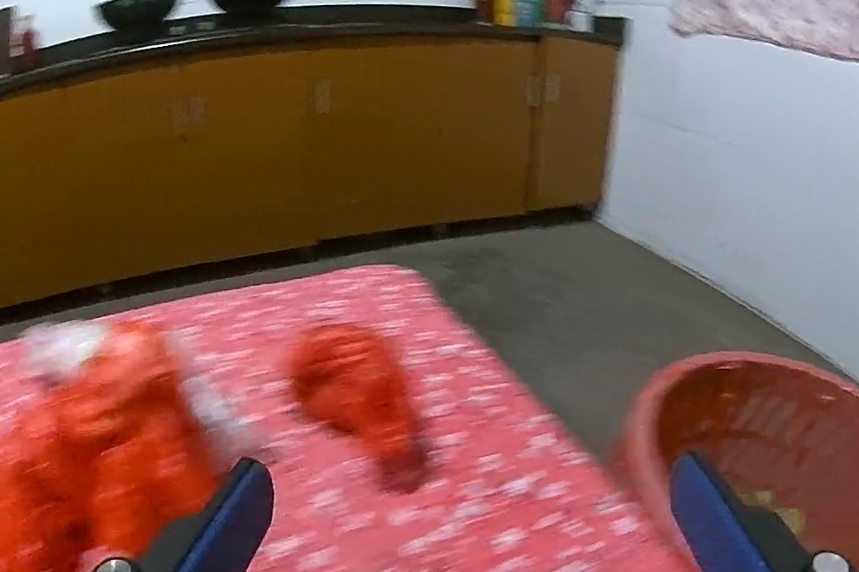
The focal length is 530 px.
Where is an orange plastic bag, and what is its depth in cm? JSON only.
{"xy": [345, 370], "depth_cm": 28.8}
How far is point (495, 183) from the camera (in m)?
1.844
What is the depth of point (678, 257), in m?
1.785
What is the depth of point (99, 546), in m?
0.200
